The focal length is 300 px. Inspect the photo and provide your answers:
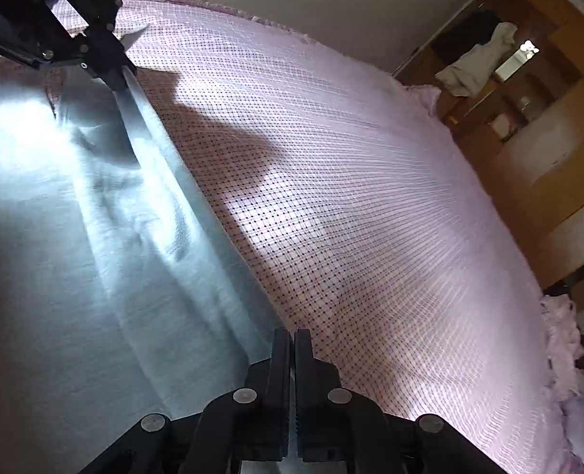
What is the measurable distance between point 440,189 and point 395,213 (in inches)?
12.25

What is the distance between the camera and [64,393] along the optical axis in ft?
0.379

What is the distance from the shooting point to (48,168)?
173 mm

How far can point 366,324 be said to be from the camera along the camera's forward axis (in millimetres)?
268

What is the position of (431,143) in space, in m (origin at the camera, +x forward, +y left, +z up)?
(0.858, -0.455, 0.317)

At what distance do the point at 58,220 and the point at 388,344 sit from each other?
311mm

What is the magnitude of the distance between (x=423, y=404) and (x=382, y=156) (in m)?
0.423

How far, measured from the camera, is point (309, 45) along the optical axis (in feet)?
2.434

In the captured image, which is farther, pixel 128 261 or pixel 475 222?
pixel 475 222

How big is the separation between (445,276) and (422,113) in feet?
3.187

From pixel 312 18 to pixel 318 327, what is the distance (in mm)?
2201

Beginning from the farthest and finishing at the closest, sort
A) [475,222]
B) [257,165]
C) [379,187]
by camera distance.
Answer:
1. [475,222]
2. [379,187]
3. [257,165]

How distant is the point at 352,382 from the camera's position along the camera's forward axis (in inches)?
8.81

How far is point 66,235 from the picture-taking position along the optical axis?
16.4 cm

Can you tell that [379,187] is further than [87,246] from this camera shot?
Yes

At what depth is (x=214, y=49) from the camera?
42.0 cm

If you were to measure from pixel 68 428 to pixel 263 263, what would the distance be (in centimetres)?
19.4

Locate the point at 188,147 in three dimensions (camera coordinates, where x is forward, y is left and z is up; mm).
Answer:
(268, 100, 89)

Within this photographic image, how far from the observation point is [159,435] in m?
0.061

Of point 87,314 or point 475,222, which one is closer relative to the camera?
point 87,314

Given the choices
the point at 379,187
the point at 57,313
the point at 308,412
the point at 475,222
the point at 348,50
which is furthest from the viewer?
the point at 348,50

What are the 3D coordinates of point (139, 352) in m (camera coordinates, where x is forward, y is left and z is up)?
(0.155, 0.095, -0.070)

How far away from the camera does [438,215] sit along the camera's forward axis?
1.744ft
